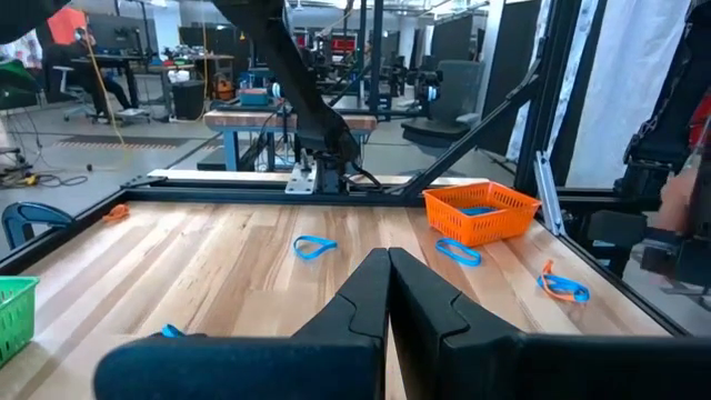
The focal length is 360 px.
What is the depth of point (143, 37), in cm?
460.3
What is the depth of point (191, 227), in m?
0.554
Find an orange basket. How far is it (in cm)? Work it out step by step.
Pixel: (472, 229)
Edge pixels: (428, 220), (539, 206)
Apparent span = √((539 - 428)² + (220 - 206)²) = 112 px
Real span ≈ 16.9 cm
Depth = focal length × real span / apparent span = 360 × 16.9 / 112 = 54.3 cm
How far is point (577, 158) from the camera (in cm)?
282.1
